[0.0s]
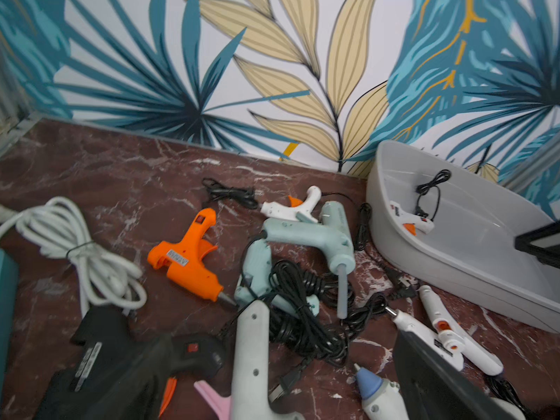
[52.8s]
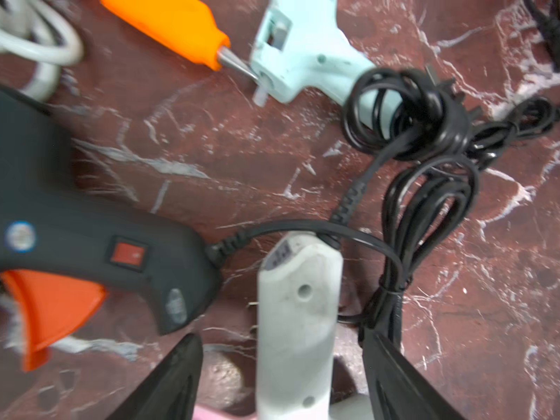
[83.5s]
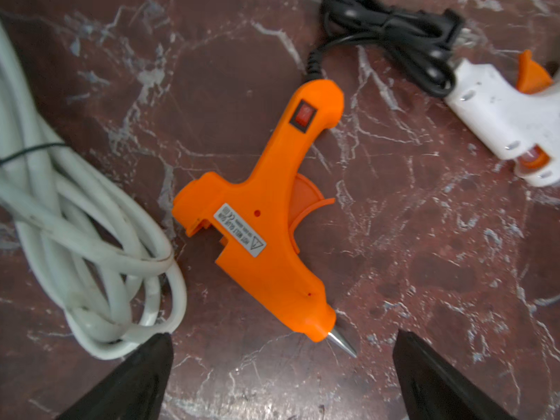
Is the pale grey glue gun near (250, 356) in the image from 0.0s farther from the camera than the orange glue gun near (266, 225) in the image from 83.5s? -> yes
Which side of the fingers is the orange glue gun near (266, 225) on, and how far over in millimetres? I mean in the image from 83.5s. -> left: 8 millimeters
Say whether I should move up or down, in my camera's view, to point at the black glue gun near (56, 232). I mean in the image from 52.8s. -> up
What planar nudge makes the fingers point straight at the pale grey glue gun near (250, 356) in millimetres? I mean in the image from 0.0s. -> left: 33 millimeters, down: 147 millimeters
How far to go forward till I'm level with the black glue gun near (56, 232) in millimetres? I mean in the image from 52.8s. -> approx. 19 millimeters
